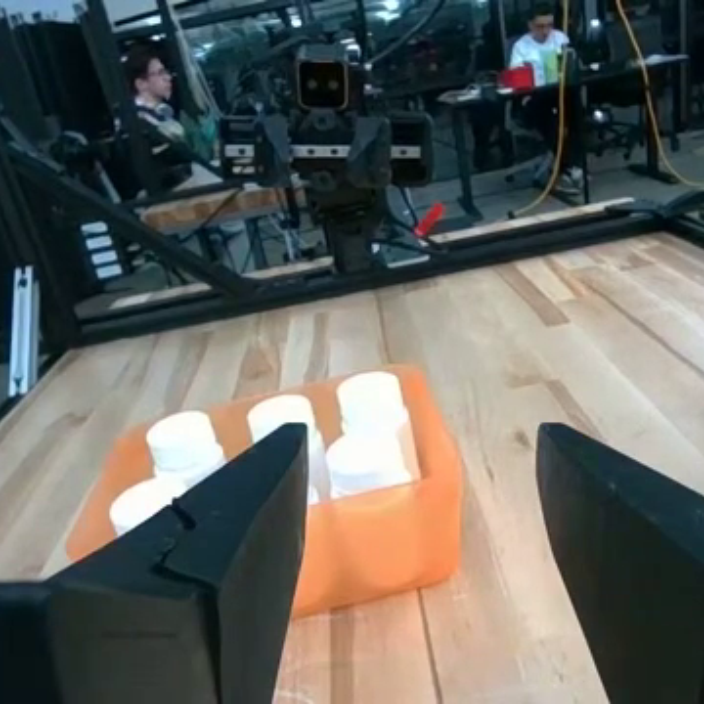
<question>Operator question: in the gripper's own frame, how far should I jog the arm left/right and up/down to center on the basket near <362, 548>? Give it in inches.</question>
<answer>left 0.7 / down 5.0</answer>
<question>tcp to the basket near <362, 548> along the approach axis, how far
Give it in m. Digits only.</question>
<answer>0.140</answer>
